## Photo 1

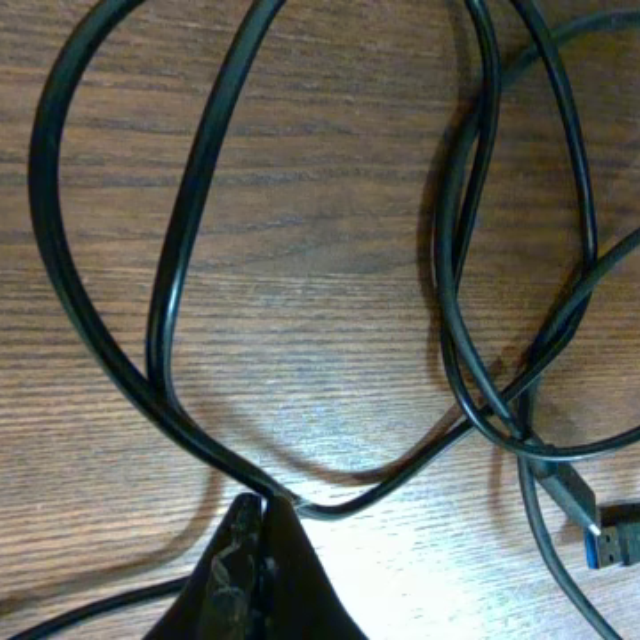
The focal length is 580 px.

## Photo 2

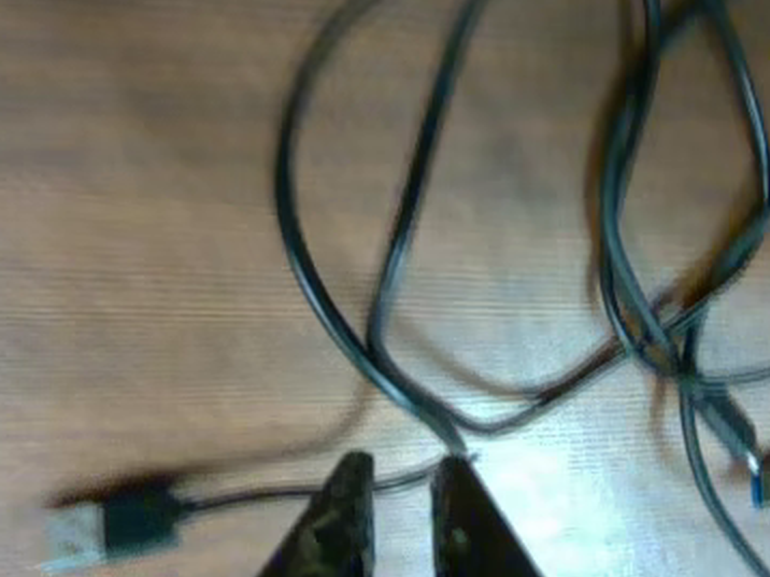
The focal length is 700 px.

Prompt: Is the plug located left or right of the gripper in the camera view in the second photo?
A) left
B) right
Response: A) left

